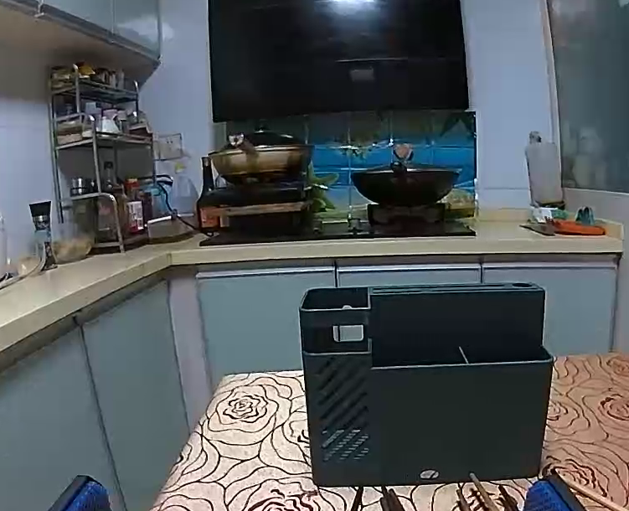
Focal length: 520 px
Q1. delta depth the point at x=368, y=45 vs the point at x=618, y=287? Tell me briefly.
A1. Around 0.41 m, I think.

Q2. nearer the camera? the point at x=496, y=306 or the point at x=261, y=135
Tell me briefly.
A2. Should be the point at x=496, y=306.

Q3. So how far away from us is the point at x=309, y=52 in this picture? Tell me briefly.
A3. I'd estimate 1.63 m.

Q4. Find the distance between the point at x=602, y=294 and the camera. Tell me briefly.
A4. 1.21 m, roughly.

